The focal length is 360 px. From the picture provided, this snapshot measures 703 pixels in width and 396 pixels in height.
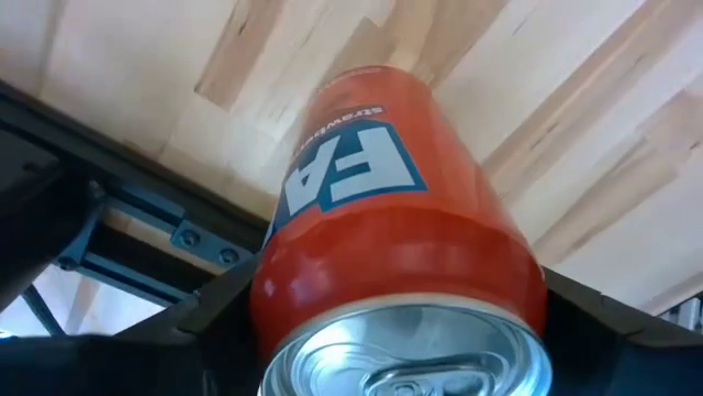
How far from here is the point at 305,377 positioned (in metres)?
0.072

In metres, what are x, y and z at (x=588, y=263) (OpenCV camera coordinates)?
(0.143, 0.038, 0.216)

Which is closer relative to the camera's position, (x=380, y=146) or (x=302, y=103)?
(x=380, y=146)

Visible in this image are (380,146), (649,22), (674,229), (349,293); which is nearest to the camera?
(349,293)

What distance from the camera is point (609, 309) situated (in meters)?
0.067

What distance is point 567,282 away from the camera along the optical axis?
0.081 metres

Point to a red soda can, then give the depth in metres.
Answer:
[374,209], 0.065 metres

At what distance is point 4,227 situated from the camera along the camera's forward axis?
12.5cm

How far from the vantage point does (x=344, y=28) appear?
143 millimetres

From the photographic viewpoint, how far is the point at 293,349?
0.064m

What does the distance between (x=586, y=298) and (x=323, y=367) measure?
0.055 m

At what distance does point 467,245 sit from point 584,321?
0.092 ft

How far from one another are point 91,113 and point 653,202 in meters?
0.287

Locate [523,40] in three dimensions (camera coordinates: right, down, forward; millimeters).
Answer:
(70, -67, 146)

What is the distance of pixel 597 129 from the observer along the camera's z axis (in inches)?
6.62

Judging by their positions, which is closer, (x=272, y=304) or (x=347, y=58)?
(x=272, y=304)

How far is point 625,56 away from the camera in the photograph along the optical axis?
15.0 cm

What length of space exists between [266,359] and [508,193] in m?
0.158
